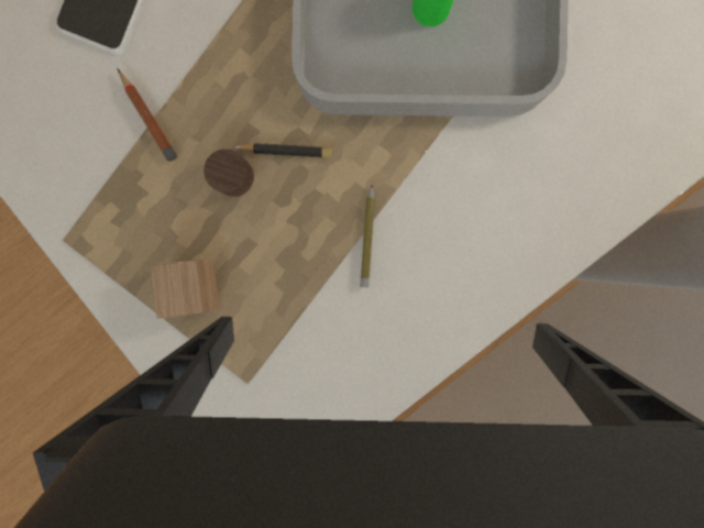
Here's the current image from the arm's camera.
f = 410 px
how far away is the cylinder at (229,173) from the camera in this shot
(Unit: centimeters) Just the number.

37.4

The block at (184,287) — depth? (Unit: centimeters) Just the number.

35.9

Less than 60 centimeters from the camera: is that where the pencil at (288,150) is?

Yes.

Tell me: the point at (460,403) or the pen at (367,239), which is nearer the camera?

pen at (367,239)

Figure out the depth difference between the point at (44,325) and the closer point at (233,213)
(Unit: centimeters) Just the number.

65.2

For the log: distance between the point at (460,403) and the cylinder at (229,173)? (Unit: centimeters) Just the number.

74.4

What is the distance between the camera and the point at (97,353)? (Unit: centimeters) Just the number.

105.0

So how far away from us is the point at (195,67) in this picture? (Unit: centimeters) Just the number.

40.1

